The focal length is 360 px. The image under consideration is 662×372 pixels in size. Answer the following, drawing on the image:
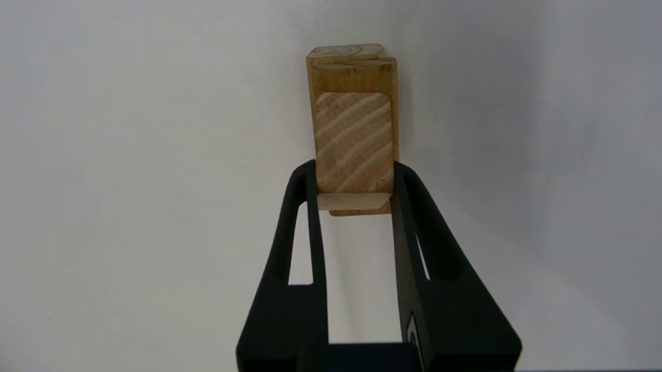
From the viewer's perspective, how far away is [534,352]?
0.768 ft

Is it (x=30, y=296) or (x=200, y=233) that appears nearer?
(x=200, y=233)

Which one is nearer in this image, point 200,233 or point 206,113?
point 206,113

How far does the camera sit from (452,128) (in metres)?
0.170

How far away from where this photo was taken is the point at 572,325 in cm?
21.9

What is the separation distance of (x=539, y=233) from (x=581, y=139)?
2.13 inches

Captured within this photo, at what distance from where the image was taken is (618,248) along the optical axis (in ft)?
0.619

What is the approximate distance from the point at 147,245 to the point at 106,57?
12.0cm

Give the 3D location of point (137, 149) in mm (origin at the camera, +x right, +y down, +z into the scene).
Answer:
(-109, -21, 199)

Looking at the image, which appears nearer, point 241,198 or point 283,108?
point 283,108

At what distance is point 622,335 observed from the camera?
21.7cm

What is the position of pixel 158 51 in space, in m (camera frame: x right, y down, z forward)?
(-0.084, -0.065, 0.171)

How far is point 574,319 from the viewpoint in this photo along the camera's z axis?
21.6cm

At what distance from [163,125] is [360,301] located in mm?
159

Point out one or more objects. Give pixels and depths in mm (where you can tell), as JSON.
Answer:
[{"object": "triangular building block", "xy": [352, 141], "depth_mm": 112}, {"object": "arched building block", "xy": [343, 51]}, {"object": "white table", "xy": [109, 150], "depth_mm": 202}, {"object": "darker rectangular building block", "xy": [354, 76], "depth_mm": 114}]

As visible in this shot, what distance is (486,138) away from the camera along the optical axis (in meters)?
0.170

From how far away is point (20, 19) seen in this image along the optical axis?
17.3 centimetres

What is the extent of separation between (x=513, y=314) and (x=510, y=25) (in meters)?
0.170
